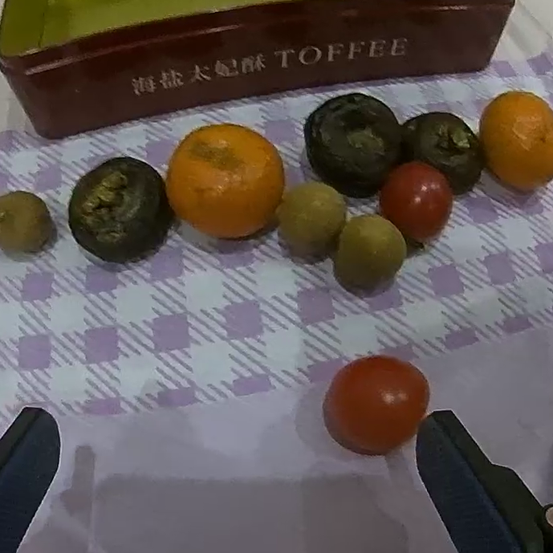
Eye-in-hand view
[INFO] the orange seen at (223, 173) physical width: 40 millimeters
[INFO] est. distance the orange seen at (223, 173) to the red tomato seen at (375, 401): 86 millimeters
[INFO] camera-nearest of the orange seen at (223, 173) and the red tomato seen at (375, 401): the red tomato
